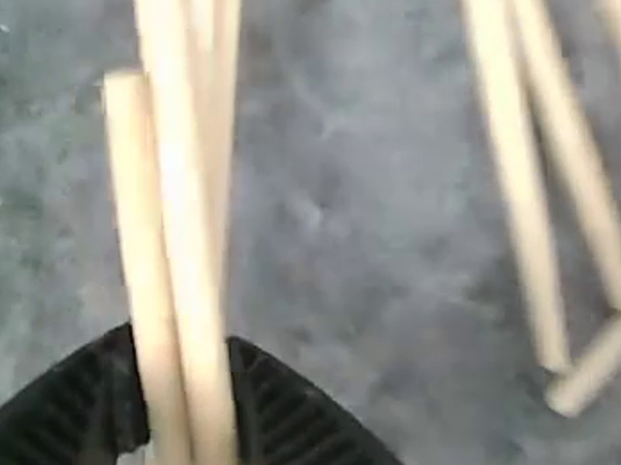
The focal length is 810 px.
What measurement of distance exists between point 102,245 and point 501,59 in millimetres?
81

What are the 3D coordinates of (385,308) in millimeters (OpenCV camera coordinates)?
(15, 15, 166)

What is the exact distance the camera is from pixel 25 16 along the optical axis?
13.7 cm

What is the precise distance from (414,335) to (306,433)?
0.059 meters

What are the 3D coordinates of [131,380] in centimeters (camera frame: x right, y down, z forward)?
(-2.7, 2.2, 11.9)

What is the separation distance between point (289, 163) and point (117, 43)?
1.50 inches

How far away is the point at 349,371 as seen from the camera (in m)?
0.169

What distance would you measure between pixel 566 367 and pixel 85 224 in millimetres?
103

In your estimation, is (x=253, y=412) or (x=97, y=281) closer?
(x=253, y=412)

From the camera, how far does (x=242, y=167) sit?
5.91 inches

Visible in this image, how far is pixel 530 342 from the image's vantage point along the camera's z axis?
0.174m

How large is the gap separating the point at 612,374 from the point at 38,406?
0.403ft

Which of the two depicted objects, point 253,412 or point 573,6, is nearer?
point 253,412

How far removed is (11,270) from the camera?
15.2cm

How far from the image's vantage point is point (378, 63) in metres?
0.148

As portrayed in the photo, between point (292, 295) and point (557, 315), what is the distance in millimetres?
54

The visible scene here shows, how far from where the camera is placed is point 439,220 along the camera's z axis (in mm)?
161

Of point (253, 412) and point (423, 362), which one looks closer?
point (253, 412)

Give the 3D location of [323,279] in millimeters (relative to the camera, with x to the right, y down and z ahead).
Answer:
(2, 9, 162)

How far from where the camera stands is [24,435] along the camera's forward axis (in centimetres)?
10.2

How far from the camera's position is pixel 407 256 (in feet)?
0.530
